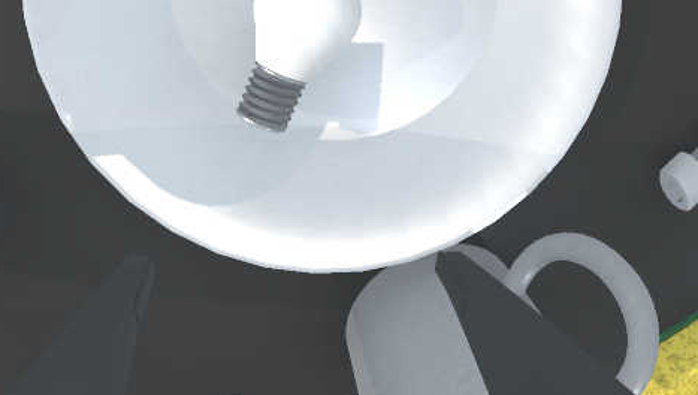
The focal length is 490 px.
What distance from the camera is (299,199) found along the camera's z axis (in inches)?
6.58

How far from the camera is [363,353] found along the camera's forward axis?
184 millimetres

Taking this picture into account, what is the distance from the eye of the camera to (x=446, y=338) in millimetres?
157

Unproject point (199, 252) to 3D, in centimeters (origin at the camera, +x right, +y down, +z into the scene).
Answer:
(-5.8, 2.2, 18.4)

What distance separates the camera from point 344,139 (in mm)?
170

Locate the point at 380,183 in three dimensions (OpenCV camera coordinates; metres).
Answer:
(0.011, -0.005, 0.173)

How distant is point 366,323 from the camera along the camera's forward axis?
19.1cm

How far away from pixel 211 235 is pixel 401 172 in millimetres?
69

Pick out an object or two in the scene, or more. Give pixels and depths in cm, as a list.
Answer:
- bulb (296, 35): 12.2 cm
- mug (440, 376): 14.6 cm

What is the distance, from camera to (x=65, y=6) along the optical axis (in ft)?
0.390

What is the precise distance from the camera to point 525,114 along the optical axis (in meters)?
0.167

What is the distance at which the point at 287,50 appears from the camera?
0.126 metres
